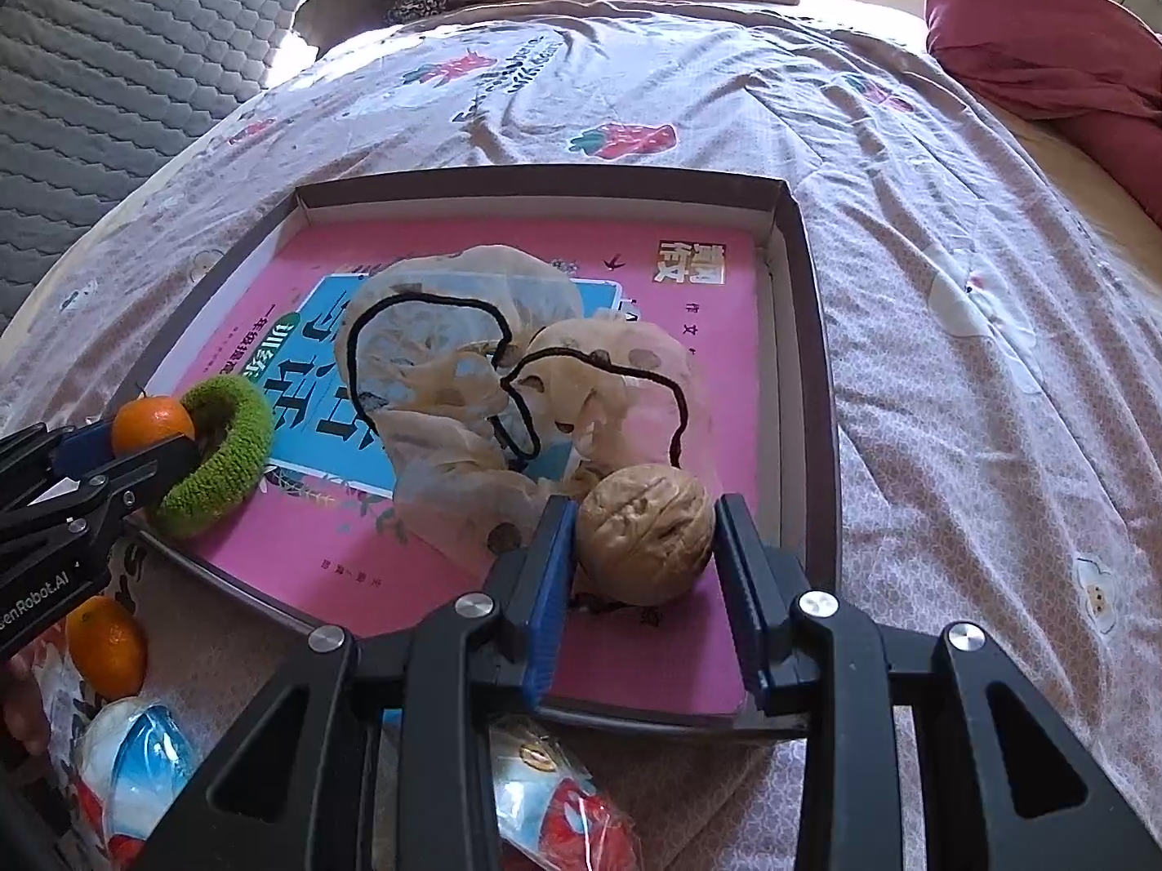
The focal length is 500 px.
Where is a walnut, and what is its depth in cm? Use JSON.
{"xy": [646, 522], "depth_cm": 10.4}
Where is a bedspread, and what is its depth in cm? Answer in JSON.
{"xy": [1031, 471], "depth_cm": 14.2}
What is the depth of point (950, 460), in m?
0.154
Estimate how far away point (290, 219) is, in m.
0.251
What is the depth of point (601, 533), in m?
0.104
